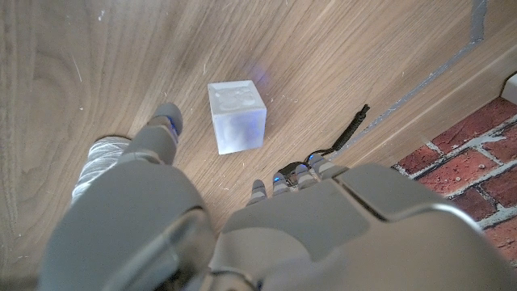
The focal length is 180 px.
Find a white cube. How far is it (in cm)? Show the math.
Location: (237, 106)
Edge pixels: (213, 119), (265, 112)
Size in the image = √((265 − 213)² + (119 − 112)²) = 52 px
Physical size ≈ 5.0 cm
Depth = focal length × physical size ÷ size in the image = 180 × 5.0 ÷ 52 = 17.3 cm
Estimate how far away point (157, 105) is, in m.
0.196
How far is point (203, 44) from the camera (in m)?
0.168
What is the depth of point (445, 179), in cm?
45.0
